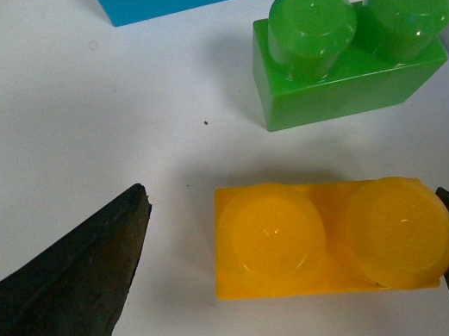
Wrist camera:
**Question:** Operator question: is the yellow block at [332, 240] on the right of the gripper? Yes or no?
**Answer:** Yes.

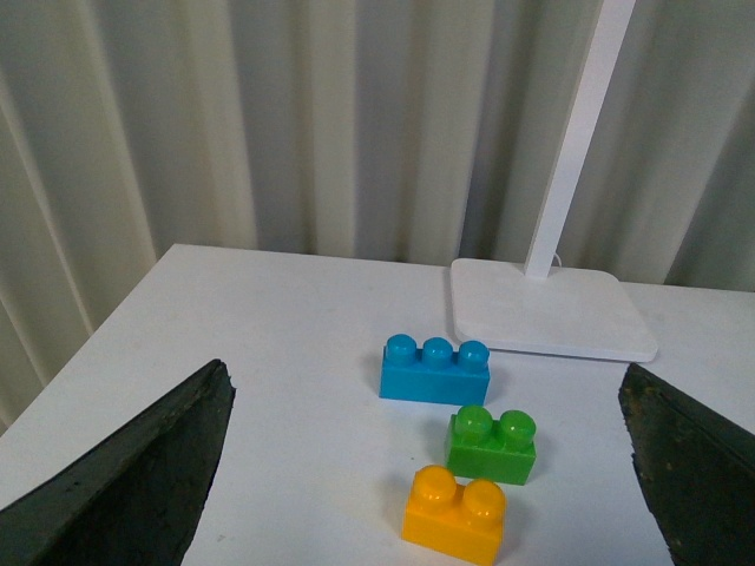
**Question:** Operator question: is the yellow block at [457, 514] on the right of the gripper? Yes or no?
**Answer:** Yes.

